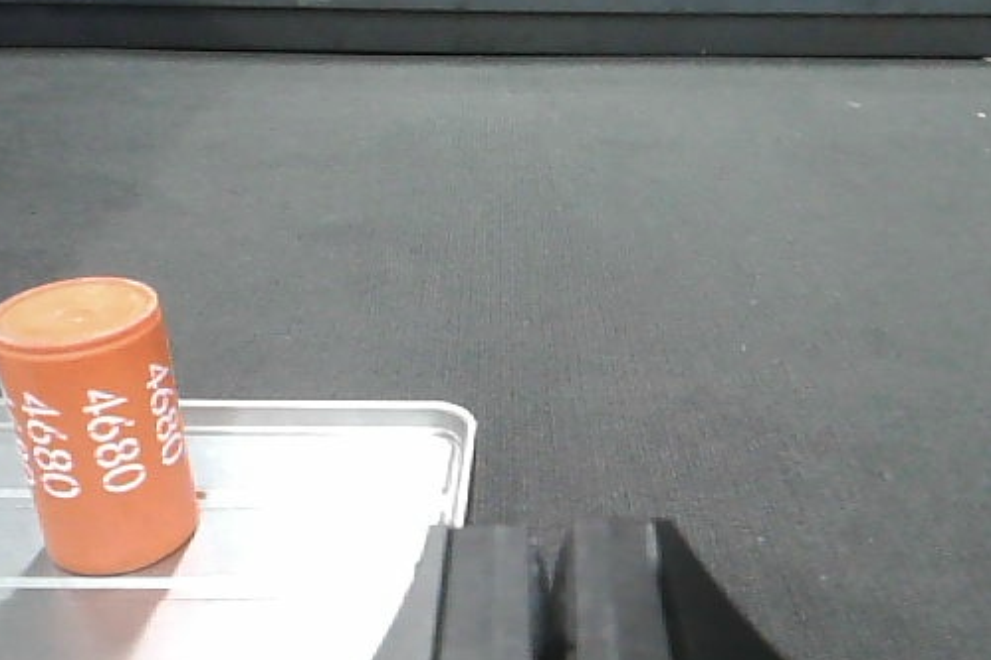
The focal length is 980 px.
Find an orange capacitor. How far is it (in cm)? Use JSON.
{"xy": [84, 363], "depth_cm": 27.8}
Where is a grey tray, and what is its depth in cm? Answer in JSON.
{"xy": [268, 613], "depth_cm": 29.6}
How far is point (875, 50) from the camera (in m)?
0.897
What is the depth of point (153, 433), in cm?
29.9
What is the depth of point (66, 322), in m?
0.287
